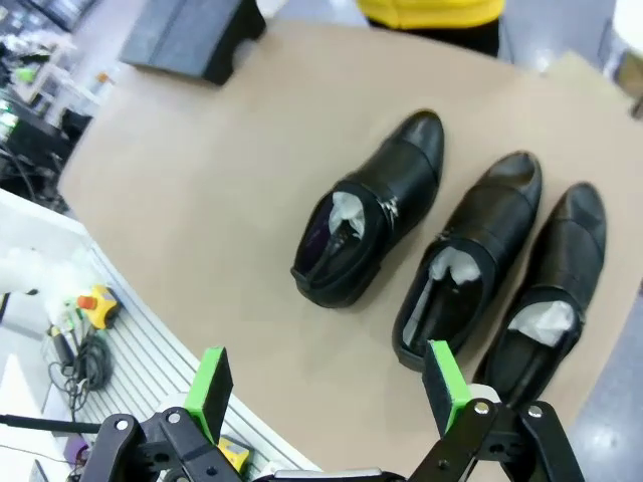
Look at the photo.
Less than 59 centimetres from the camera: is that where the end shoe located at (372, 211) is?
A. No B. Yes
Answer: B
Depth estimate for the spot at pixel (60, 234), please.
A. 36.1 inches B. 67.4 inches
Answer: B
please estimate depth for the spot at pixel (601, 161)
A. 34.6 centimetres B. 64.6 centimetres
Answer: A
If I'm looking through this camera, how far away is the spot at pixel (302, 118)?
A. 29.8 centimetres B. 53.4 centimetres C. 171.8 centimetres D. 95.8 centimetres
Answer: B
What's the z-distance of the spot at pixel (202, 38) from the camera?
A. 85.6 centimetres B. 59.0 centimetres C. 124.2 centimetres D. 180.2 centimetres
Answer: B
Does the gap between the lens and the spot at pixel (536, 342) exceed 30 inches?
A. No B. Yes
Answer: A
